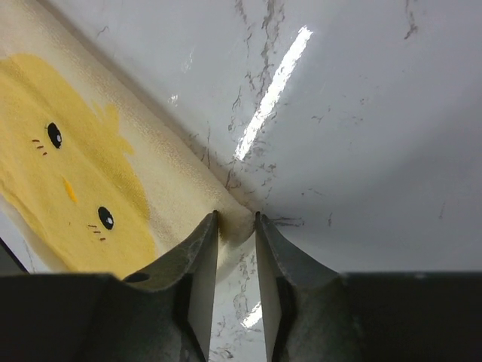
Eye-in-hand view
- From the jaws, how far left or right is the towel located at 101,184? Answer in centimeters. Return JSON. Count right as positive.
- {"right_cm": -9.5}
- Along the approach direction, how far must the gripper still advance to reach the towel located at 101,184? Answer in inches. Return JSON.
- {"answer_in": 2.1}
